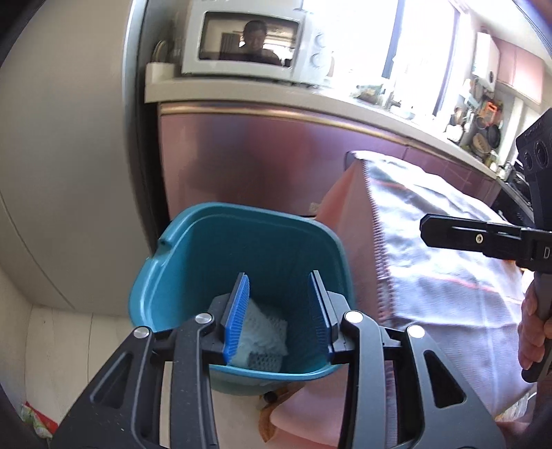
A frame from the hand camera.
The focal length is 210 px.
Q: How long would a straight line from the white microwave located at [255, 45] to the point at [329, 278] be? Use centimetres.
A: 61.2
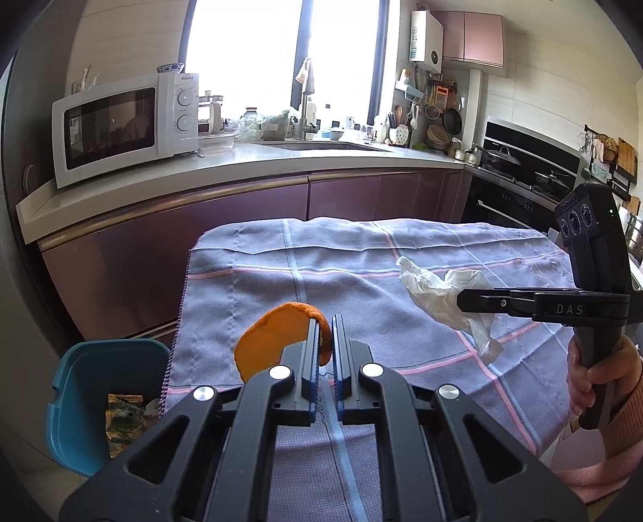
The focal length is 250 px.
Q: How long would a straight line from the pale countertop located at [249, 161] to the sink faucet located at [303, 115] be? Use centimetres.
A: 71.5
